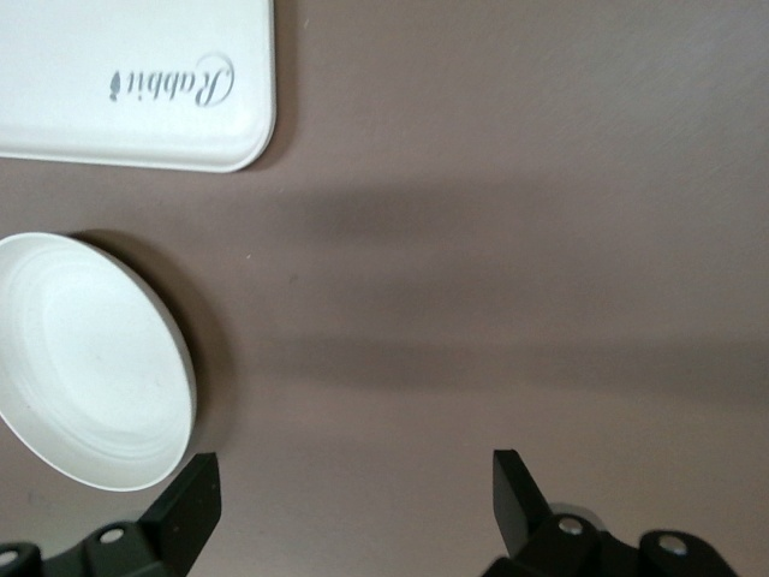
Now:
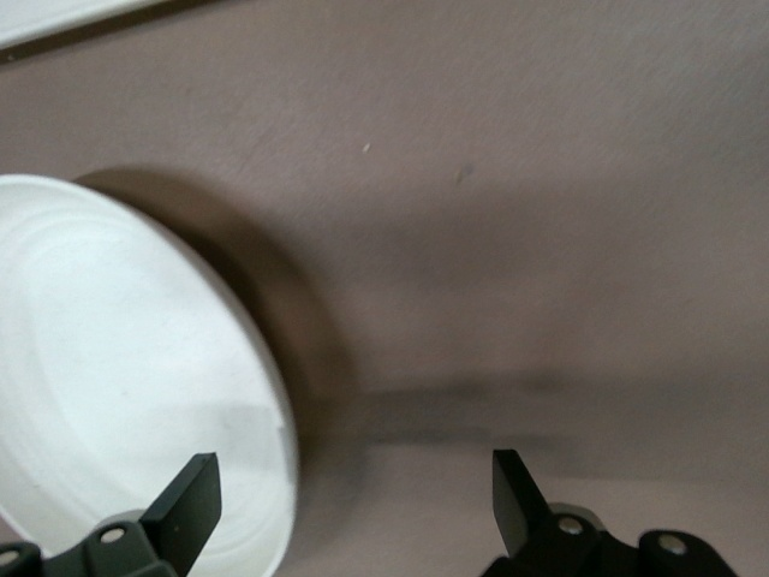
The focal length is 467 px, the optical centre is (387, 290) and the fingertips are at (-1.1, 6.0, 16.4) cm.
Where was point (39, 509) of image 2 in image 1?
[28, 421]
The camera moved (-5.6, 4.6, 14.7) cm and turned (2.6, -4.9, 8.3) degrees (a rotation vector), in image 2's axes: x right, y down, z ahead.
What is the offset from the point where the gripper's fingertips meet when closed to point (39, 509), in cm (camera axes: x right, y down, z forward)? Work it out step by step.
In image 1: (28, 421)
Lens distortion: small
Without the rotation = (28, 421) rotated by (-2.6, 4.9, -8.3) degrees = (105, 482)
Disparity in x = 105 - 39 = 66 px
Pixels from centre = 105 - 387 = -282 px
Depth = (focal length * move right - pixels from centre * move ahead) / disparity = (467 * (-5.6) - (-282) * 14.7) / 66 = (-2615.2 - (-4145.4)) / 66 = 1530.2 / 66 = 23.2 cm
Right of the camera ≈ -17.5 cm
Down from the camera ≈ 11.0 cm
Offset = (right, down, depth) - fingertips = (-17.5, 11.0, 23.2) - (-1.1, 6.0, 16.4) = (-16.4, 5.0, 6.8) cm
Between the fingers? no
